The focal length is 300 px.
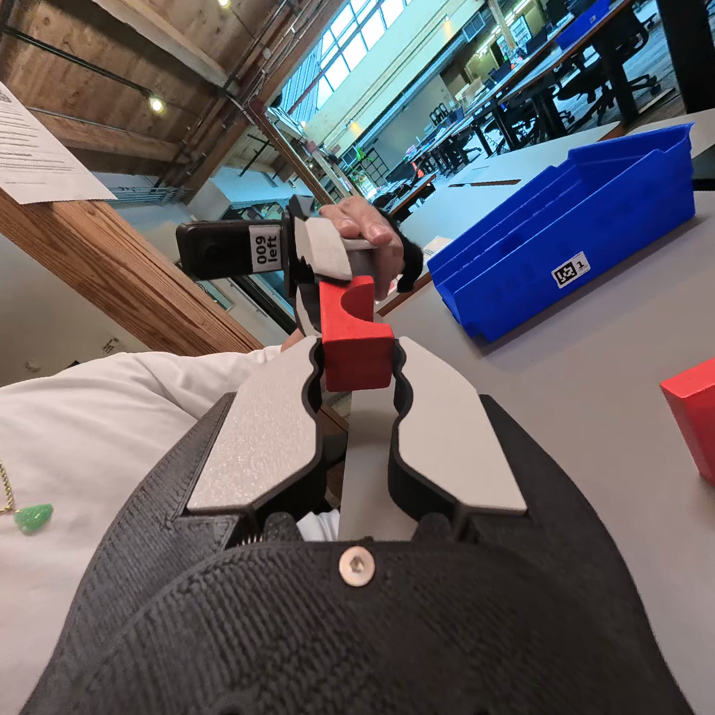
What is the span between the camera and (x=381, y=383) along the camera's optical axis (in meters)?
0.14

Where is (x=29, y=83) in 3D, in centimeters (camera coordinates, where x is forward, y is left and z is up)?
(247.7, 270.8, 226.2)

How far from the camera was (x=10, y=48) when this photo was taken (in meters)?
2.21

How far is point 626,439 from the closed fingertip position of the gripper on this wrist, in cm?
24.4

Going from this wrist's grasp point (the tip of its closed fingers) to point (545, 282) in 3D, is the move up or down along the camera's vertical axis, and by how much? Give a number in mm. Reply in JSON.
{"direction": "up", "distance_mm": 90}

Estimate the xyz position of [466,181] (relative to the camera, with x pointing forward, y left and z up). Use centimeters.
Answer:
(136.8, -49.7, 80.4)

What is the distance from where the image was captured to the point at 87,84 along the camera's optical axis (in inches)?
111.80

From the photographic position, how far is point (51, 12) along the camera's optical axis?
87.32 inches

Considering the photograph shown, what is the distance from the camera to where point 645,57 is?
3.35 metres

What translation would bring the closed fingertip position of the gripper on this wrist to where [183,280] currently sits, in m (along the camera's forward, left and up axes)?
(0.769, 0.530, 0.227)

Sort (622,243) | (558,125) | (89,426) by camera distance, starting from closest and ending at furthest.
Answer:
(89,426)
(622,243)
(558,125)

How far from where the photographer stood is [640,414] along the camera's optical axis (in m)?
0.24

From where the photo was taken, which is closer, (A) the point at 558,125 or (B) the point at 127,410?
(B) the point at 127,410

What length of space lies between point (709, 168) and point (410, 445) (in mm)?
605

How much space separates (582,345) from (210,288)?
14.062 ft

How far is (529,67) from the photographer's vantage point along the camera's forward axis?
3.25 meters

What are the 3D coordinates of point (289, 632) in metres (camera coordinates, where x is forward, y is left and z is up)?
(0.043, 0.010, -0.039)

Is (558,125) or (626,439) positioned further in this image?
(558,125)

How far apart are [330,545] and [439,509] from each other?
27 millimetres

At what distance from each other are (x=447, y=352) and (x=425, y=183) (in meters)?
2.77

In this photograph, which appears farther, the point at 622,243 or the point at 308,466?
the point at 622,243

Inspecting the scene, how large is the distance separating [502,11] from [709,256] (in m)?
7.44

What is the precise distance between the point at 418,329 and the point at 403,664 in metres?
0.62

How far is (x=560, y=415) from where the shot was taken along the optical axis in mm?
289

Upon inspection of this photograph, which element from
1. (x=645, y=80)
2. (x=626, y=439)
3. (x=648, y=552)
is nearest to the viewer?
(x=648, y=552)

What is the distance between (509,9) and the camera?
4.82 m

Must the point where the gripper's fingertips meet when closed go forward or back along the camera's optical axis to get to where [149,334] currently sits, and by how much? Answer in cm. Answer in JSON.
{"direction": "forward", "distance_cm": 71.8}
